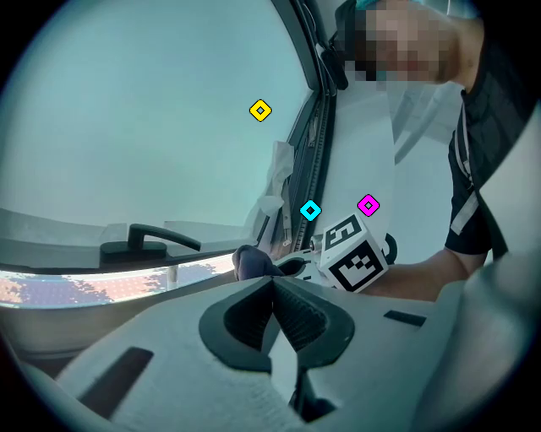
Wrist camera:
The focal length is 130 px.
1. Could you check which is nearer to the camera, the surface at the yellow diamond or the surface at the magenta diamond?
Pretty sure it's the surface at the yellow diamond.
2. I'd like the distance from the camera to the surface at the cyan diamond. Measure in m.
Its depth is about 0.444 m.
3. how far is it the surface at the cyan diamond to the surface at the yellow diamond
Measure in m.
About 0.358 m apart.
